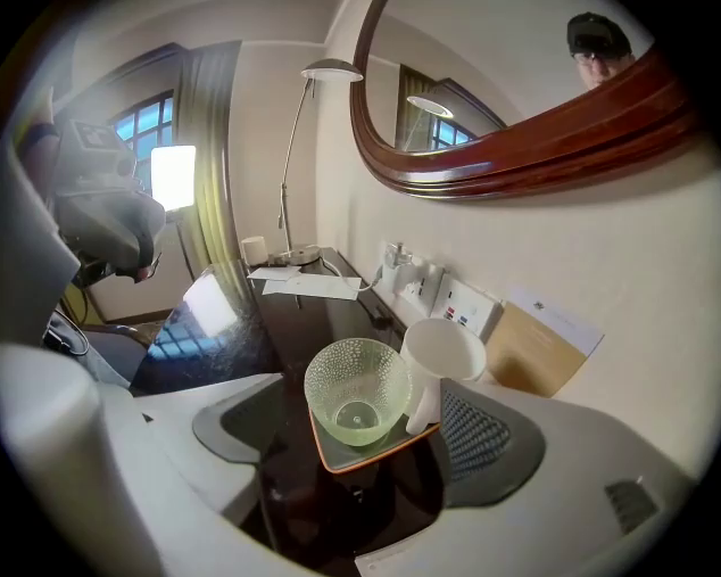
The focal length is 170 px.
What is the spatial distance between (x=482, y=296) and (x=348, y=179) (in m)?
0.572

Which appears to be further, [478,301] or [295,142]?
[295,142]

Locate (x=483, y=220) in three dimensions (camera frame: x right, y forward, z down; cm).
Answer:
(14.4, 16.8, -8.1)

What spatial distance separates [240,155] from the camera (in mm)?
818

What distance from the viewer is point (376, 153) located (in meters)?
0.308

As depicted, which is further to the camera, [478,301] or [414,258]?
[414,258]

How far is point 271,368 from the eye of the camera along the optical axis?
23.6 cm

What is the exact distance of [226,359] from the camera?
23.8 centimetres

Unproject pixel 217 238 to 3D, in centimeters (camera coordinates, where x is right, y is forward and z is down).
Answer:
(-104.0, 102.1, -36.9)

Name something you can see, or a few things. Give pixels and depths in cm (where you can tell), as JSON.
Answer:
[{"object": "green glass cup", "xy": [356, 389]}, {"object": "small orange-rimmed tray", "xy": [328, 452]}, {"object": "white ceramic cup", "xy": [442, 363], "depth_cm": 14.9}]

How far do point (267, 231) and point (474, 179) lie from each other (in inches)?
50.67

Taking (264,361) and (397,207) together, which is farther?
(397,207)

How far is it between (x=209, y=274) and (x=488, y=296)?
787 mm

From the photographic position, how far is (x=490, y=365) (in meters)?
0.173

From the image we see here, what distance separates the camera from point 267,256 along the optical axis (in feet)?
1.995

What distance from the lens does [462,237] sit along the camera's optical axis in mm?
200

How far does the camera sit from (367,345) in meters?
0.147

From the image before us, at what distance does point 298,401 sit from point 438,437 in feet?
0.597
